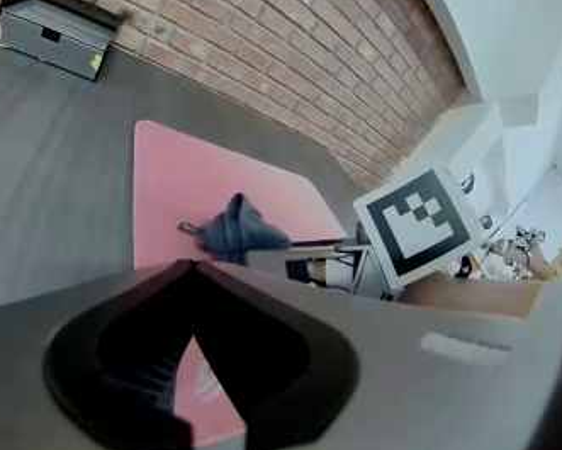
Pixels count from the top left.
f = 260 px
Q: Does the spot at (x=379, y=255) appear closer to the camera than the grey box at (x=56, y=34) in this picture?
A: Yep.
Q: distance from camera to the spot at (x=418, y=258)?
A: 17.1 centimetres.
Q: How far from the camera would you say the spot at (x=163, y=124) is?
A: 37.4 centimetres.
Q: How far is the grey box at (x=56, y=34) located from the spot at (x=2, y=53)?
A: 9.7 centimetres.
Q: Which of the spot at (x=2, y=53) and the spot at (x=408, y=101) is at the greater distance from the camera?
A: The spot at (x=408, y=101).
